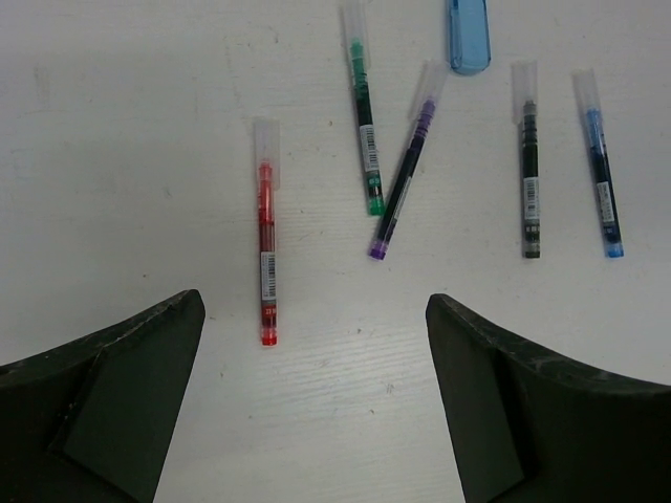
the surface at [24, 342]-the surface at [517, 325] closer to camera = The surface at [24, 342]
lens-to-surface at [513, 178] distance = 29.6 cm
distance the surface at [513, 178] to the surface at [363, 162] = 11.3 cm
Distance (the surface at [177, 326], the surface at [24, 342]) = 16.8 cm
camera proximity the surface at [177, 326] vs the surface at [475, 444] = The surface at [475, 444]
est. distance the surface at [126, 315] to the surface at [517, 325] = 26.3 cm
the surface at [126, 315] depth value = 24.5 cm
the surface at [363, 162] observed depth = 27.4 cm
